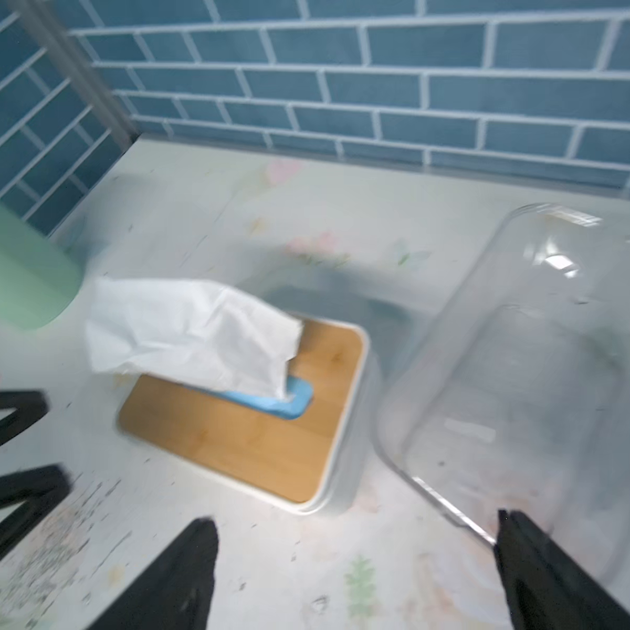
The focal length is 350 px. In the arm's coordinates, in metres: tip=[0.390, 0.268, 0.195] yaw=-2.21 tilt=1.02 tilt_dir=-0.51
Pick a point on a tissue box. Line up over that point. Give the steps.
Tissue box: pixel (292, 462)
Where the gripper would land: (405, 546)
Gap right in the image ≈ -0.061 m
Gap up in the image ≈ 0.040 m
Image right, in the arm's axes = (cos(yaw), sin(yaw)) = (cos(-2.21), sin(-2.21)) = (-0.597, -0.803)
Image up, in the arm's axes = (-sin(yaw), cos(yaw)) = (0.803, -0.597)
Move = gap right × image right + gap up × image up = -0.061 × (-0.597, -0.803) + 0.040 × (0.803, -0.597) = (0.069, 0.025) m
Goal = tip + move = (0.390, 0.268) + (0.069, 0.025) = (0.459, 0.293) m
Distance to move = √(0.069² + 0.025²) = 0.073 m
Already lined up (within 0.02 m)? 0.073 ≥ 0.02, so no
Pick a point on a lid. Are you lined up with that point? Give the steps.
Lid: pixel (537, 397)
Where the gripper would land: (405, 546)
Gap right in the image ≈ 0.112 m
Gap up in the image ≈ 0.096 m
Image right, in the arm's axes = (cos(yaw), sin(yaw)) = (cos(-2.21), sin(-2.21)) = (-0.597, -0.803)
Image up, in the arm's axes = (-sin(yaw), cos(yaw)) = (0.803, -0.597)
Move = gap right × image right + gap up × image up = 0.112 × (-0.597, -0.803) + 0.096 × (0.803, -0.597) = (0.010, -0.147) m
Goal = tip + move = (0.390, 0.268) + (0.010, -0.147) = (0.400, 0.121) m
Distance to move = √(0.010² + (-0.147)²) = 0.147 m
Lined up (within 0.02 m)? 0.147 ≥ 0.02, so no
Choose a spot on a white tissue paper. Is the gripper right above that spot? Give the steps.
White tissue paper: pixel (194, 333)
Where the gripper would land: (405, 546)
Gap right in the image ≈ -0.107 m
Gap up in the image ≈ 0.101 m
Image right, in the arm's axes = (cos(yaw), sin(yaw)) = (cos(-2.21), sin(-2.21)) = (-0.597, -0.803)
Image up, in the arm's axes = (-sin(yaw), cos(yaw)) = (0.803, -0.597)
Move = gap right × image right + gap up × image up = -0.107 × (-0.597, -0.803) + 0.101 × (0.803, -0.597) = (0.145, 0.026) m
Goal = tip + move = (0.390, 0.268) + (0.145, 0.026) = (0.535, 0.294) m
Distance to move = √(0.145² + 0.026²) = 0.147 m
Lined up (within 0.02 m)? 0.147 ≥ 0.02, so no
